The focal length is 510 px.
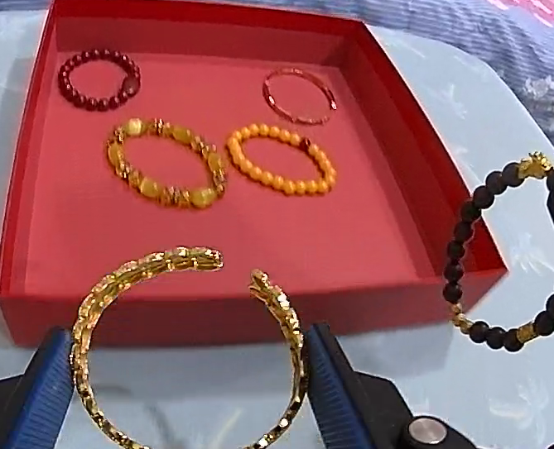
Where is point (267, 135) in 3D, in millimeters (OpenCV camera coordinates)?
(-6, -59, 337)

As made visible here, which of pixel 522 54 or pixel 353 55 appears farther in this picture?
pixel 522 54

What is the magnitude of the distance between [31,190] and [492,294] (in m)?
0.28

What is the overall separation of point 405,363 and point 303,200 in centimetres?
11.5

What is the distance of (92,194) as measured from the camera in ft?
0.89

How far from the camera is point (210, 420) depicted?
216 mm

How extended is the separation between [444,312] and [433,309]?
10 millimetres

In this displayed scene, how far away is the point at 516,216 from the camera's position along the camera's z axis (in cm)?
36.2

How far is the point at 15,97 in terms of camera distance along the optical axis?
0.30m

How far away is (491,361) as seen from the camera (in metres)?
0.28

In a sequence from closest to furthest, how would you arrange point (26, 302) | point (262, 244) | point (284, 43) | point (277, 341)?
point (26, 302)
point (277, 341)
point (262, 244)
point (284, 43)

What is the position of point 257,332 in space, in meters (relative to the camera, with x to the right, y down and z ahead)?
(-0.008, 0.050, 0.233)

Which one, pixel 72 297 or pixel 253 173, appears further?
pixel 253 173

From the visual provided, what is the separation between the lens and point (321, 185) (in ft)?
1.04

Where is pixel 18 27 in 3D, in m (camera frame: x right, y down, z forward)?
(-0.205, -0.162, 0.353)

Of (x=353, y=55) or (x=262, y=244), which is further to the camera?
(x=353, y=55)

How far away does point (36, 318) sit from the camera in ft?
0.61

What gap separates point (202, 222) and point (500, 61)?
0.49 metres

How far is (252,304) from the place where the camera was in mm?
207

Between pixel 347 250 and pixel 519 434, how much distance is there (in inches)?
5.98

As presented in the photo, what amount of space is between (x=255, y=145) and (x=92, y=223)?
122 mm

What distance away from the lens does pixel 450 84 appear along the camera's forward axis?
45.5 centimetres

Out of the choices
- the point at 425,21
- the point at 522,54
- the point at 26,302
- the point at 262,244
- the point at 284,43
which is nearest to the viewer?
the point at 26,302
